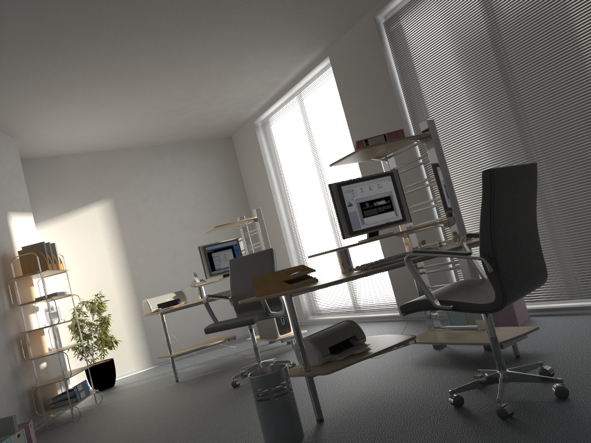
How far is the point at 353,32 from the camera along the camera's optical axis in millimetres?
5129

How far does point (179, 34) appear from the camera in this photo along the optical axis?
14.3 feet

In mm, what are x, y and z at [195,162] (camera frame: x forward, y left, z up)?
(7581, 1475, 876)

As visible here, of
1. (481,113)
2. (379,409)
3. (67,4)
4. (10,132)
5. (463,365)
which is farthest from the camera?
(10,132)

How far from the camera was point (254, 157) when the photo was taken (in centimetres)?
742

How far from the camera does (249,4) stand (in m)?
4.17

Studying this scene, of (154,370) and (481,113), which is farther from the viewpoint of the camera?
(154,370)

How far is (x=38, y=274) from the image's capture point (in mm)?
4852

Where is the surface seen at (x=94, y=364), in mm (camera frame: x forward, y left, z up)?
(6044, 2368, -1687)

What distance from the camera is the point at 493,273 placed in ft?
7.08

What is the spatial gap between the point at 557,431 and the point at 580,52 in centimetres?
255

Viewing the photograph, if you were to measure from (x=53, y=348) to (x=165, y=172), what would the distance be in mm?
2900

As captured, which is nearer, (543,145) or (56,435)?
(543,145)

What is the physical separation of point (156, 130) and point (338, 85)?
2592 mm

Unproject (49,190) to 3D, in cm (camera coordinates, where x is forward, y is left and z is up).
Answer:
(655, 315, 40)

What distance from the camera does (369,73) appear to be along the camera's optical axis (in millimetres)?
5040

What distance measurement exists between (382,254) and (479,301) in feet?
11.2

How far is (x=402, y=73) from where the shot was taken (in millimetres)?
4775

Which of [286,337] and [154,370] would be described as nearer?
[286,337]

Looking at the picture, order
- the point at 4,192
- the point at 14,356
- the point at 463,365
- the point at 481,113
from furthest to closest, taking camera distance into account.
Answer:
the point at 4,192 → the point at 14,356 → the point at 481,113 → the point at 463,365

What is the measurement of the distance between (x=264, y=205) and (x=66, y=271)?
3.01 metres

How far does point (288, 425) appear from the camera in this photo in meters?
2.55

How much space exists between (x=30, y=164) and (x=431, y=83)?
5013mm
